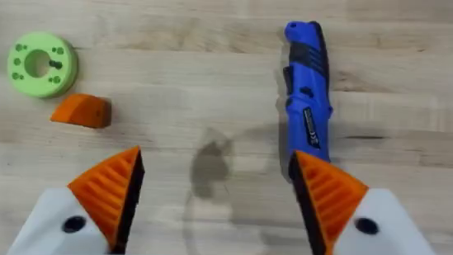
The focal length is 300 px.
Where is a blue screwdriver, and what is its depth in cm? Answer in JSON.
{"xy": [309, 99], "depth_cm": 35.4}
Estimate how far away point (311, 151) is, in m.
0.349
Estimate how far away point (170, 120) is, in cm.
40.4
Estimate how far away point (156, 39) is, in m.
0.409
